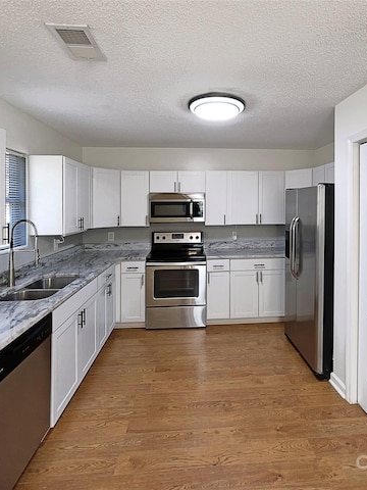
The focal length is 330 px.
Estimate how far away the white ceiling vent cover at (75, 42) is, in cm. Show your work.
Edge pixels: (44, 24), (106, 60)
Actual size ≈ 38.2 cm
Size in the image = √((106 − 44)² + (60 − 24)²) = 72 px
Distance from the camera = focal length × actual size ÷ size in the image = 330 × 38.2 ÷ 72 = 175.1 cm
